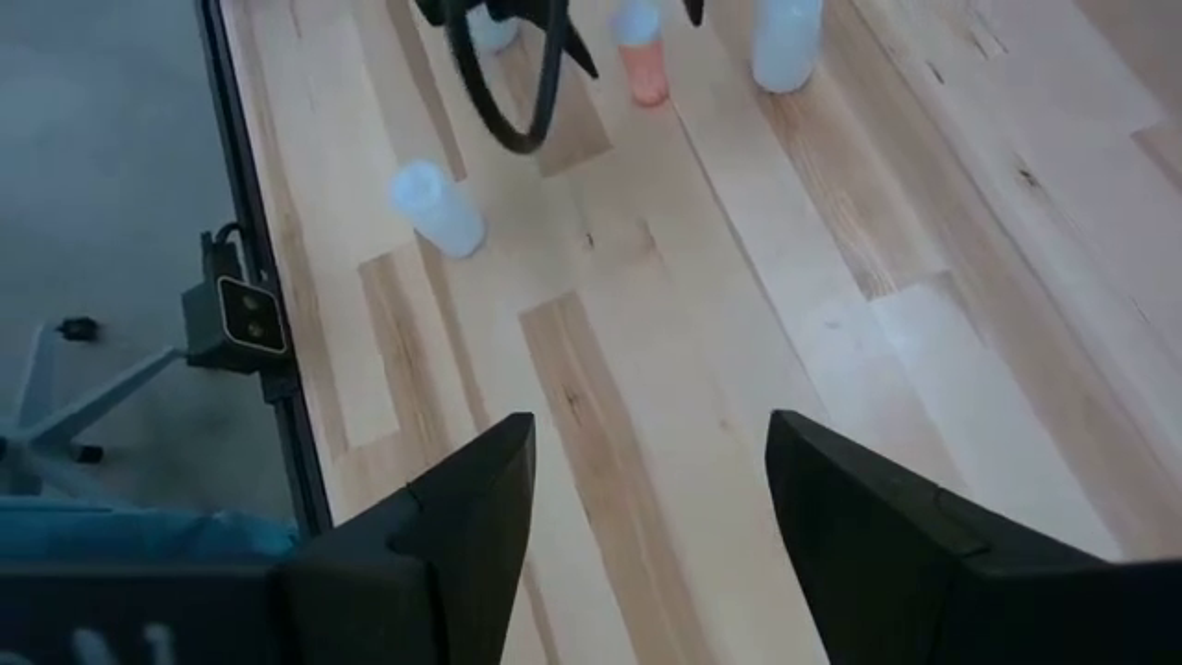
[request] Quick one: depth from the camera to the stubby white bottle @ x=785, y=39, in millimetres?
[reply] approximately 307 millimetres
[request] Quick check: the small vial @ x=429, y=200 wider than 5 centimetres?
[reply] no
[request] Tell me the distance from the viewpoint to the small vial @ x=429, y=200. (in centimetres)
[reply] approximately 31.1 centimetres
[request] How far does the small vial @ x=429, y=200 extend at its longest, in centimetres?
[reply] approximately 6.2 centimetres
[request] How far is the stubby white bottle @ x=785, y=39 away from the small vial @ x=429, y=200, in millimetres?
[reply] approximately 203 millimetres
